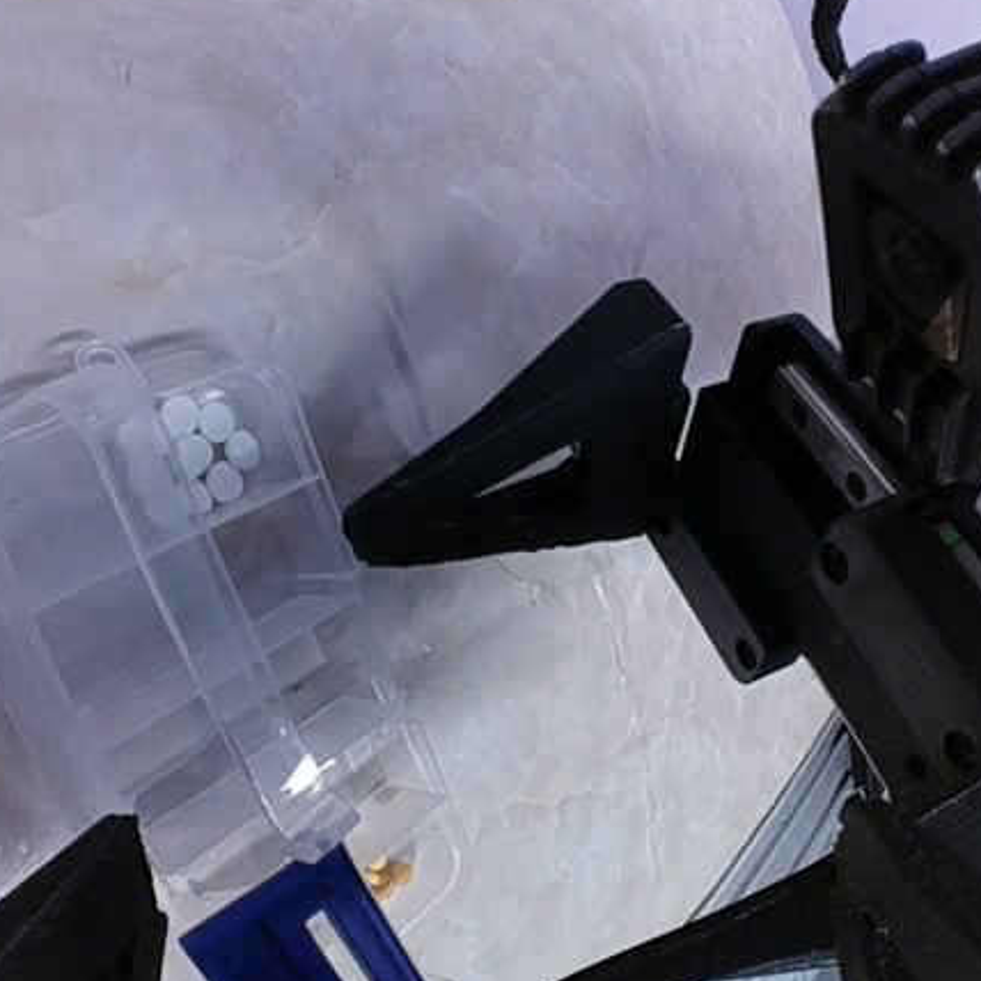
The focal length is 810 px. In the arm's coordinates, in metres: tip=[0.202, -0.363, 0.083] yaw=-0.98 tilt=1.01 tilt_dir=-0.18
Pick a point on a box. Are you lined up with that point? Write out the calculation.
Box: at (186, 601)
Going straight down, the gripper lands at: (202, 776)
Gap right in the picture ≈ -0.003 m
Gap up in the picture ≈ 0.036 m
Picture right, in the arm's axes = (cos(yaw), sin(yaw)) = (cos(-0.98), sin(-0.98)) = (0.557, -0.830)
Picture up, in the arm's axes = (-sin(yaw), cos(yaw)) = (0.830, 0.557)
Move = gap right × picture right + gap up × picture up = -0.003 × (0.557, -0.830) + 0.036 × (0.830, 0.557) = (0.028, 0.023) m
Target = tip + move = (0.202, -0.363) + (0.028, 0.023) = (0.230, -0.340) m
Distance to move = √(0.028² + 0.023²) = 0.036 m
Lined up (within 0.02 m)? 0.036 ≥ 0.02, so no
